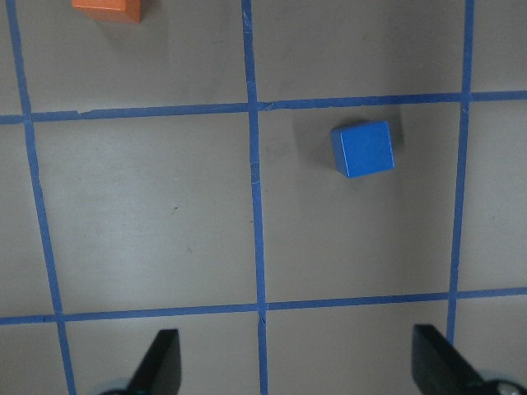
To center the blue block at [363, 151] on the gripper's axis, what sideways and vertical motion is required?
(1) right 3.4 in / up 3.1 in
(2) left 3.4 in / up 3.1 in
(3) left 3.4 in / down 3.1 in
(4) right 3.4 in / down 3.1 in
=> 1
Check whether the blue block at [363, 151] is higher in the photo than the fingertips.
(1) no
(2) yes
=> 2
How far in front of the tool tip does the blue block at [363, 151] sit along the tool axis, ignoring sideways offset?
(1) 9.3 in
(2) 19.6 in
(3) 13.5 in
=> 1
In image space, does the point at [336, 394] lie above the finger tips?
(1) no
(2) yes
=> 1
